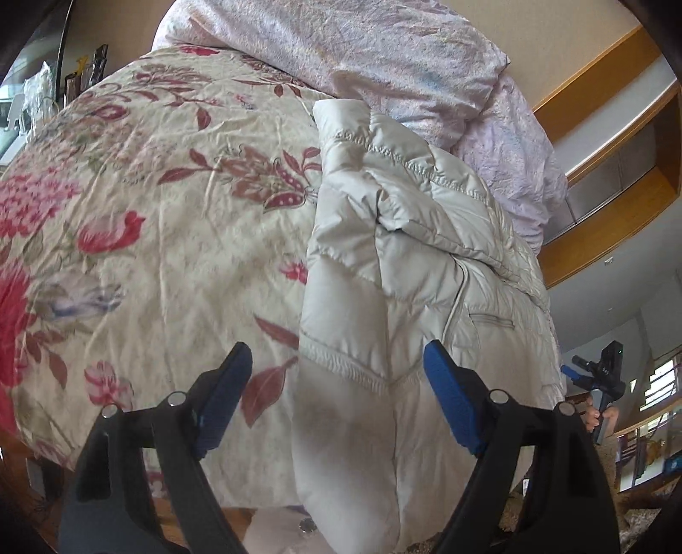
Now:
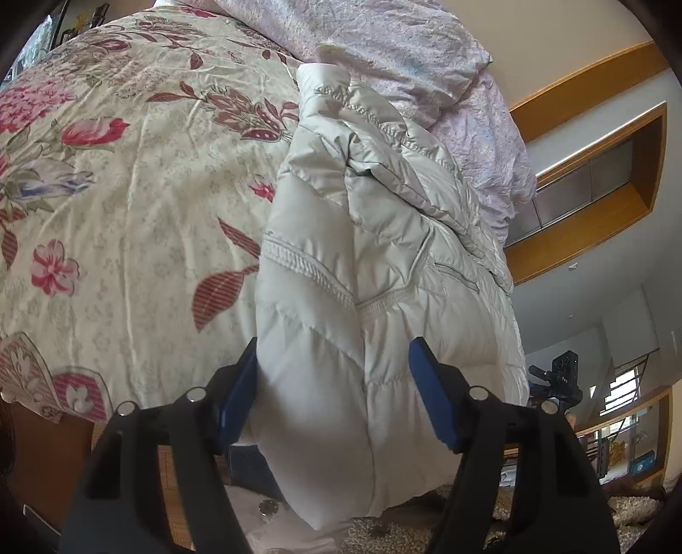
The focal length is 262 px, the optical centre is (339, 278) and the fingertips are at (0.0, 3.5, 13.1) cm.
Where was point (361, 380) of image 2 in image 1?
[391, 456]
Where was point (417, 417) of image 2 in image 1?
[442, 474]
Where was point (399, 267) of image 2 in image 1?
[433, 331]
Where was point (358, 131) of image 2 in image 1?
[385, 182]
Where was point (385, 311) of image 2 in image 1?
[418, 381]
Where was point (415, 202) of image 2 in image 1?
[448, 249]
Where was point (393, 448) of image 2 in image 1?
[418, 503]
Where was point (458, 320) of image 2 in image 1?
[491, 369]
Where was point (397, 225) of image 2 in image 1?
[431, 284]
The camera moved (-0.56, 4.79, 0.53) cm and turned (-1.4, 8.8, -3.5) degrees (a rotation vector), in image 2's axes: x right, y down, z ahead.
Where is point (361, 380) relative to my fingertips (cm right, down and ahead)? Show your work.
Match in image 1: (391, 456)
Lens distortion: too large to triangulate
Depth by eye ≈ 11.9 cm
Right of the camera ≈ 1.0 cm
Down from the camera ≈ 4.9 cm
Offset = (right, down, depth) − fingertips = (1.0, 4.9, 11.9) − (0.0, 3.5, 13.1) = (1.0, 1.4, -1.2) cm
Between the fingers? maybe
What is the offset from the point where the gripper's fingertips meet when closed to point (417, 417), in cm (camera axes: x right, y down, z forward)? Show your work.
Match in image 1: (442, 474)
Lens distortion: too large to triangulate
Depth by eye ≈ 13.3 cm
Right of the camera ≈ 4.6 cm
Down from the camera ≈ 8.1 cm
Offset = (right, down, depth) − fingertips = (4.6, 8.1, 13.3) − (0.0, 3.5, 13.1) = (4.6, 4.6, 0.2) cm
Between the fingers? no
